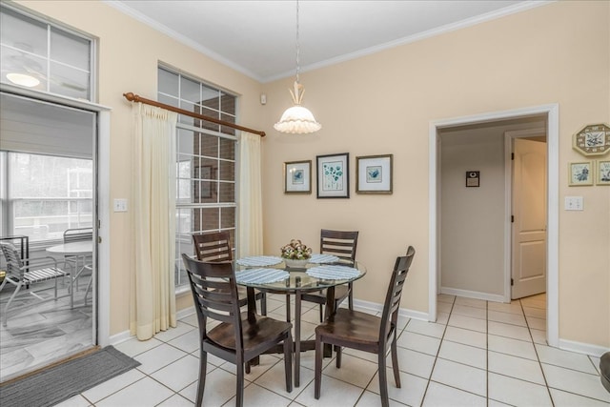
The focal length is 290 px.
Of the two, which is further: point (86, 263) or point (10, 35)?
point (86, 263)

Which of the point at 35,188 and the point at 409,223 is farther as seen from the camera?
the point at 35,188

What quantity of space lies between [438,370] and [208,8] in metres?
3.67

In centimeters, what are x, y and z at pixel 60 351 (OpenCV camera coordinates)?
(-209, 126, 248)

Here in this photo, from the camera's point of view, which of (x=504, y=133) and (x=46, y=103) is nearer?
(x=46, y=103)

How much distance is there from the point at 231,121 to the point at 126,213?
6.15 ft

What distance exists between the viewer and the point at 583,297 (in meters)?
2.46

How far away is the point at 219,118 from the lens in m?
3.79

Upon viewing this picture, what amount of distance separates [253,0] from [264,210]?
260 cm

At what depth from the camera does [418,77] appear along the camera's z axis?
3.17 metres

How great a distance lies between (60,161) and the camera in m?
4.15

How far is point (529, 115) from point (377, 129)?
1421 mm

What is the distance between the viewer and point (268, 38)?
322 cm

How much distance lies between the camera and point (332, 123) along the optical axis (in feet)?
12.2

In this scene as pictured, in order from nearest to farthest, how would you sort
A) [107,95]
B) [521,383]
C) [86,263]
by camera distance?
[521,383] → [107,95] → [86,263]

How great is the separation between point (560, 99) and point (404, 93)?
1.37 m

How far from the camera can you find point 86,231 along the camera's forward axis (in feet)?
14.0

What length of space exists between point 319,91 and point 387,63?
0.90m

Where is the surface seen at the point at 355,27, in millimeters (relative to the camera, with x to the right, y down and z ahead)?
(528, -1825, 3004)

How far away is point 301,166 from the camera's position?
396 centimetres

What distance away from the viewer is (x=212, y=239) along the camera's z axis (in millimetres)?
2912

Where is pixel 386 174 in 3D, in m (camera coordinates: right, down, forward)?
(0.94, -0.33, 3.35)

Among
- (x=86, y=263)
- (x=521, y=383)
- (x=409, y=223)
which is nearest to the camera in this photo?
(x=521, y=383)
